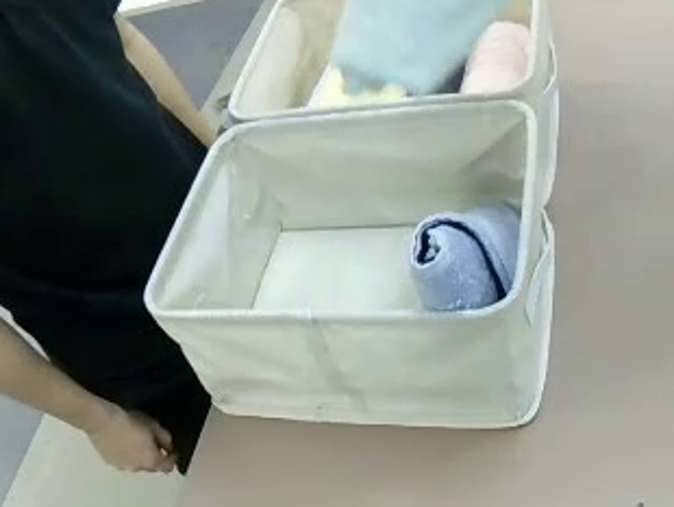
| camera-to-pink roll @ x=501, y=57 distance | 0.761m |
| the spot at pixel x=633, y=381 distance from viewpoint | 0.575m |
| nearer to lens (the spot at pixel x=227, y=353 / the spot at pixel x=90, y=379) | The spot at pixel x=227, y=353 |
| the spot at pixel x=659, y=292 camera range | 0.622m |
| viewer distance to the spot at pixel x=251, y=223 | 0.731m |
